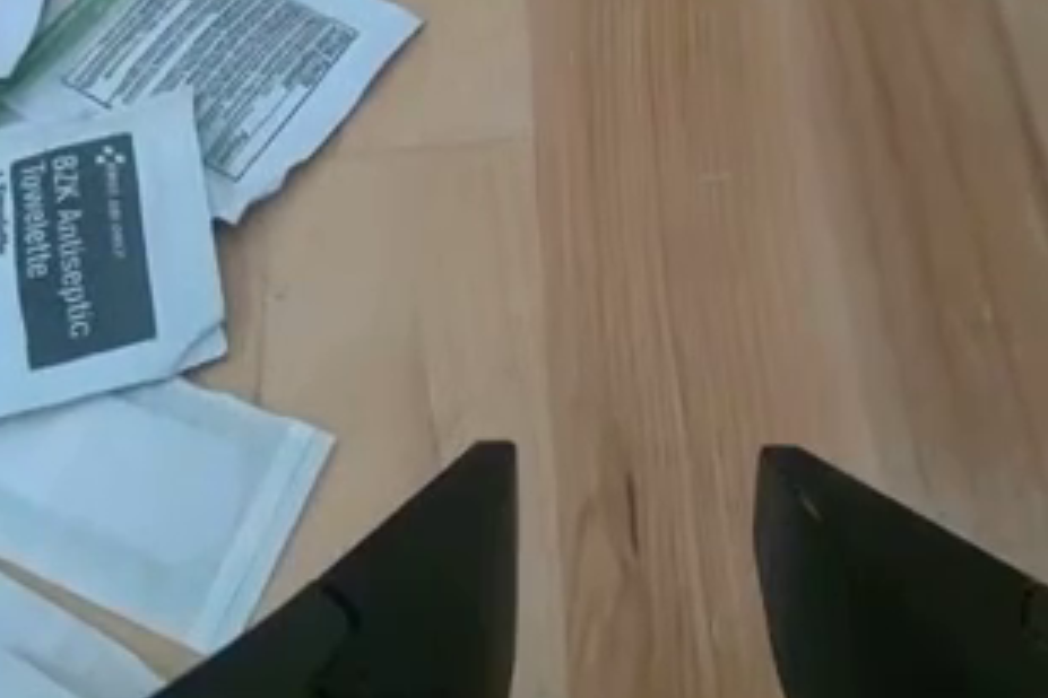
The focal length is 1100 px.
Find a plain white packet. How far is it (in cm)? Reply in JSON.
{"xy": [130, 493], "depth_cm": 15.7}
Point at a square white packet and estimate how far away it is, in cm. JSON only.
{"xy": [39, 242], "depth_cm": 17.5}
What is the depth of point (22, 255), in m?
0.175
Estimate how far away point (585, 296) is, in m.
0.162
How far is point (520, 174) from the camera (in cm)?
17.3
